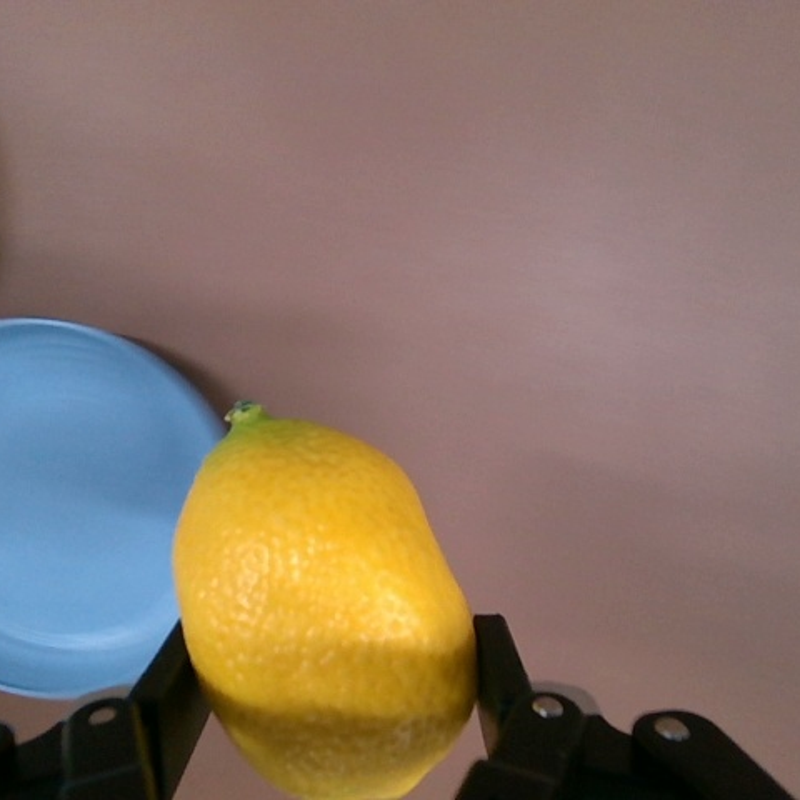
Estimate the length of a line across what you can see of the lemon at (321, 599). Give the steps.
Physical span ~ 5.5 cm
Opposite edges: (192, 659), (438, 547)
Span in the image = sqrt((438 - 192)**2 + (659 - 547)**2) = 270 px
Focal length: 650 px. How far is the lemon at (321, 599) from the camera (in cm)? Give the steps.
Depth = focal length * physical span / span in the image = 650 * 5.5 / 270 = 13.2 cm
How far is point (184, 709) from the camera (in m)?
0.13
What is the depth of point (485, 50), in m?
0.31
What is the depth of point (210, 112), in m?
0.31
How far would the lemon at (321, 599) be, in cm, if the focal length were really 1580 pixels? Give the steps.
Depth = focal length * physical span / span in the image = 1580 * 5.5 / 270 = 32.2 cm
